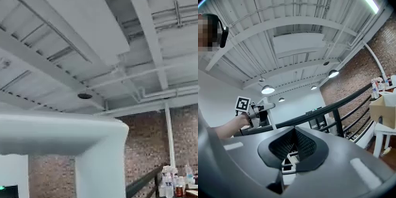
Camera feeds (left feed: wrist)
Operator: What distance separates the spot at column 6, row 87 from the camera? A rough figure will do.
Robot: 354 cm
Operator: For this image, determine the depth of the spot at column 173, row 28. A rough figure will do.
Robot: 201 cm
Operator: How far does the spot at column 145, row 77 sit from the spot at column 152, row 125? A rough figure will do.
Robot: 128 cm
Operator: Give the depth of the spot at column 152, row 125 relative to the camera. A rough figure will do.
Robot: 354 cm
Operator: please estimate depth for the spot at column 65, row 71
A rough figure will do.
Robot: 311 cm
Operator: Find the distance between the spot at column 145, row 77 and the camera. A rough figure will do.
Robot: 330 cm
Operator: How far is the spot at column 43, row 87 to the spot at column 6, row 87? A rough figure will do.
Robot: 98 cm
